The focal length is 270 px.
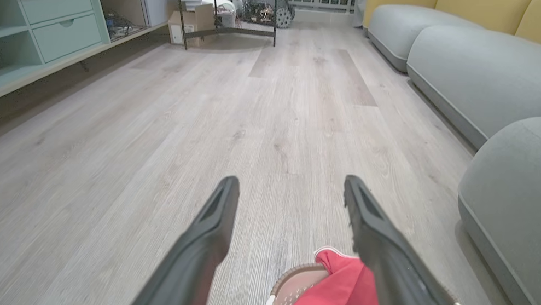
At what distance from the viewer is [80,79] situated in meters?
1.581

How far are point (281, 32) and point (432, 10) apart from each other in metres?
1.456

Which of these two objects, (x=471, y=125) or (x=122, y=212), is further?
(x=471, y=125)

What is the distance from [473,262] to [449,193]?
10.17 inches

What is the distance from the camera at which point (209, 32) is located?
2198 mm

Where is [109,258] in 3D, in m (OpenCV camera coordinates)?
(-0.373, 0.245, 0.647)

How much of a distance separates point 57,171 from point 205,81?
87.3cm

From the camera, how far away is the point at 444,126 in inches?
46.66

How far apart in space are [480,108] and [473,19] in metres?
1.448

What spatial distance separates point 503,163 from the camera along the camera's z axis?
0.504 m

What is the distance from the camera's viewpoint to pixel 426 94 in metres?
1.396

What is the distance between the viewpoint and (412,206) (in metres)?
0.771

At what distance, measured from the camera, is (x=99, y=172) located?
90.3 cm

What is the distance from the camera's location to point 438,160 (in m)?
0.962

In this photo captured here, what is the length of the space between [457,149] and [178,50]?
1.999 meters

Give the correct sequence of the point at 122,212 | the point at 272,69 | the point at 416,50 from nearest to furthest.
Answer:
the point at 122,212 → the point at 416,50 → the point at 272,69

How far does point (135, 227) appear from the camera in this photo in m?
0.718

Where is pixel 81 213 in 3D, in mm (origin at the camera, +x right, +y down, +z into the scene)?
(-509, 166, 761)

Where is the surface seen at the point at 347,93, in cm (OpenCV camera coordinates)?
(44.1, -33.9, 149.7)

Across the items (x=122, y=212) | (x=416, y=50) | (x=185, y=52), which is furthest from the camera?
(x=185, y=52)

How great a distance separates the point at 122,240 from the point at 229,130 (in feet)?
1.890

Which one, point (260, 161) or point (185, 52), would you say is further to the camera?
point (185, 52)
